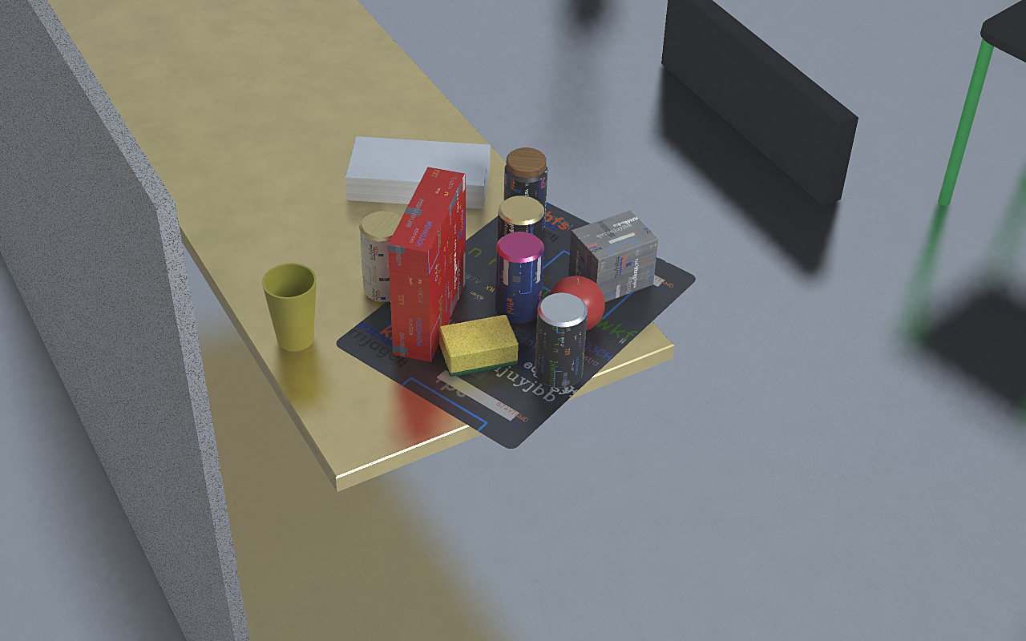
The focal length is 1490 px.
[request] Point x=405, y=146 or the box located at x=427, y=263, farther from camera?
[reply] Point x=405, y=146 is farther.
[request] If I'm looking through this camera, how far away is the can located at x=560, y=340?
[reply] Its depth is about 1.96 m.
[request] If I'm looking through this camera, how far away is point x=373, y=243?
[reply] Roughly 2.06 m.
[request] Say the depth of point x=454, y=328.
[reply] Roughly 2.05 m.
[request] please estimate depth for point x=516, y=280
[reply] 2.05 m from the camera.
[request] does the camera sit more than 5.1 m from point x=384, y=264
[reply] no
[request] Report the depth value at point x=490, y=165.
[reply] 2.39 m, roughly.
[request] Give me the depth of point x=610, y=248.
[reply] Close to 2.10 m.
